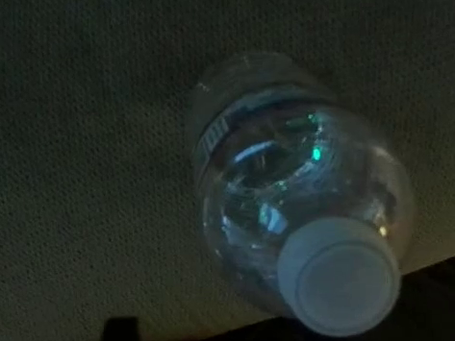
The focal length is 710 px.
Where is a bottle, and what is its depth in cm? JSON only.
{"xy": [305, 193], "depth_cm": 18.3}
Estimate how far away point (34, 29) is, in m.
0.351
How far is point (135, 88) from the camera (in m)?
0.353
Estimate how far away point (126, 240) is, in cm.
39.0
